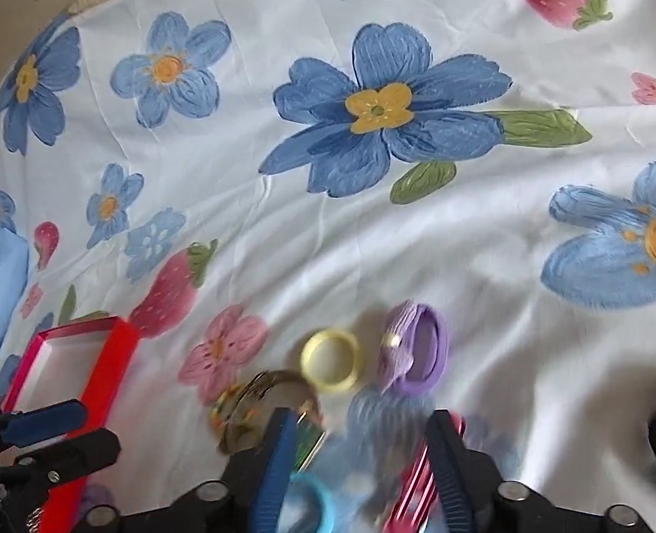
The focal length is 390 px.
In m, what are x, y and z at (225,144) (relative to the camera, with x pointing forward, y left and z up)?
(0.487, 0.138, 0.165)

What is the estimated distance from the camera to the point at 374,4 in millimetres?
392

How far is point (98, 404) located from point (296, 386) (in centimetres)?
16.5

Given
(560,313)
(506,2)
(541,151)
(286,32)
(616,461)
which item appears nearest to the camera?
(616,461)

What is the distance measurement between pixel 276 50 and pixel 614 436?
1.649ft

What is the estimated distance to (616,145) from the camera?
23.7 centimetres

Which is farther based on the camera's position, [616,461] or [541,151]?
[541,151]

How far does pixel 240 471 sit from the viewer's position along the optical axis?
0.08m

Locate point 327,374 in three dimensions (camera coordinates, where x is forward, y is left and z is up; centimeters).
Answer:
(20.3, 0.1, -5.8)

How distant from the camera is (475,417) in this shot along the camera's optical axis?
0.15 meters

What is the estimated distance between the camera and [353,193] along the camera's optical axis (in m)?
0.32

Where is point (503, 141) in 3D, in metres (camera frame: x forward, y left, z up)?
(0.294, -0.146, 0.111)

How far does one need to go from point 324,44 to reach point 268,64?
0.242 ft

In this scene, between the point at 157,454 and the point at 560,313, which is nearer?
the point at 560,313

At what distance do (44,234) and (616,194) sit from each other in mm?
876

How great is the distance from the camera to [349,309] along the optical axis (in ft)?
0.74

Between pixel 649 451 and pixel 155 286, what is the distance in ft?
1.41

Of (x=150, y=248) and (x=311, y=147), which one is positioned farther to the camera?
(x=150, y=248)

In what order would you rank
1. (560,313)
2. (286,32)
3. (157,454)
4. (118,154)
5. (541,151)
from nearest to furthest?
1. (560,313)
2. (157,454)
3. (541,151)
4. (286,32)
5. (118,154)

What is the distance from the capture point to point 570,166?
23.6cm

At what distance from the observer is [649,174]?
198 millimetres

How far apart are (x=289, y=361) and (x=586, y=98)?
1.166 ft

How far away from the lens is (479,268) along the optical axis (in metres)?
0.20
